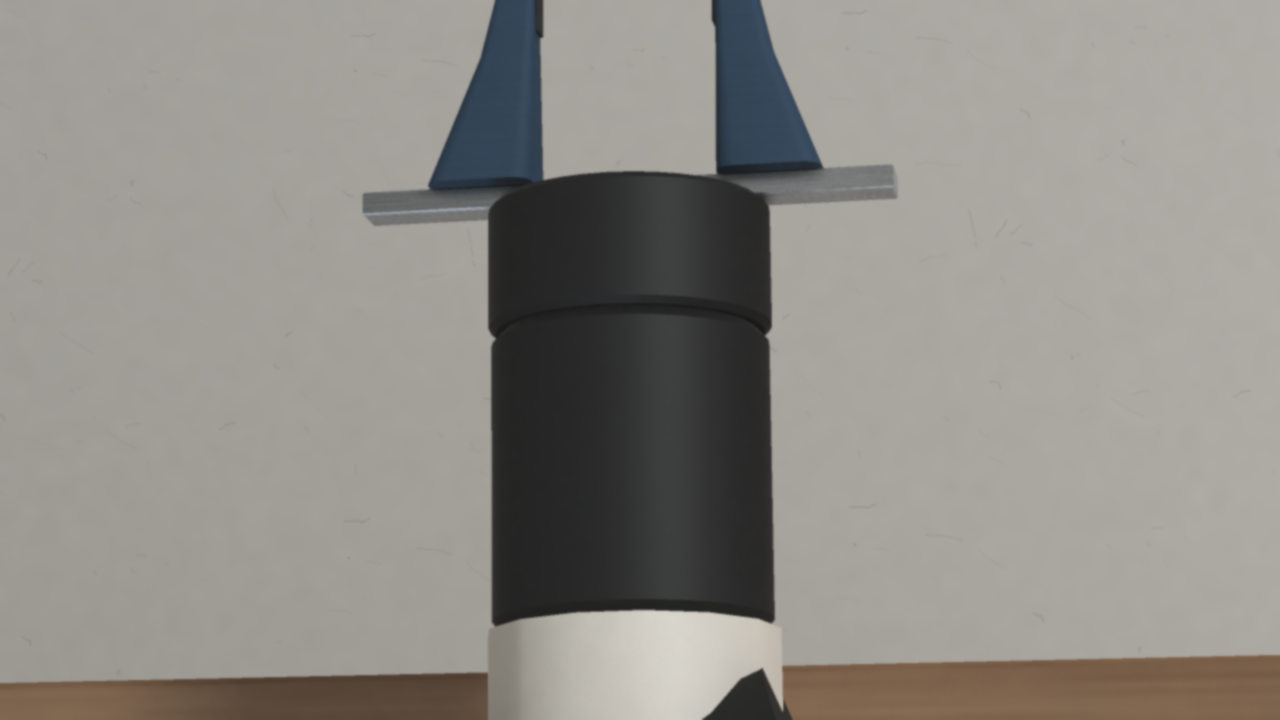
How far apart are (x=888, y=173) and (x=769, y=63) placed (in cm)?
4.1

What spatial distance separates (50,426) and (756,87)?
3.149 ft

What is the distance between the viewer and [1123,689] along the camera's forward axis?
101.0cm

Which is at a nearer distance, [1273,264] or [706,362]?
[706,362]

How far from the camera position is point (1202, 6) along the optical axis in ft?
5.84

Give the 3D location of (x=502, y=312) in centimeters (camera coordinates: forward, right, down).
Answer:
(90.4, -3.4, -1.2)

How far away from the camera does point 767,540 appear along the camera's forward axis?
2.941 ft

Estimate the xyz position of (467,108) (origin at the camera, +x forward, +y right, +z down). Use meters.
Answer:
(0.929, -0.043, -0.063)

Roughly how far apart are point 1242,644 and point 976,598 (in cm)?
12.5

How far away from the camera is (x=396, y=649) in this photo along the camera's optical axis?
176.9cm

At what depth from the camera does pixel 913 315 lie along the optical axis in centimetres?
176.8

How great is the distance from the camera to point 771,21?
180.9 cm

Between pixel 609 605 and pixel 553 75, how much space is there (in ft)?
3.18

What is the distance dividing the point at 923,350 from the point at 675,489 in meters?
0.90

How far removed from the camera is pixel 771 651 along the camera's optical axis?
0.89 metres

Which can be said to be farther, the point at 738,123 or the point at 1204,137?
the point at 1204,137

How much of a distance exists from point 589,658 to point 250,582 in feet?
3.07

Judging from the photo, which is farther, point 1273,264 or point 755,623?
point 1273,264

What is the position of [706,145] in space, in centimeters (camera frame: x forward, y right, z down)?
(180.0, 3.2, -10.5)

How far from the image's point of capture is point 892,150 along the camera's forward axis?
5.861 feet

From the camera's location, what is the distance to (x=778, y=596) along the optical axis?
1.75 meters
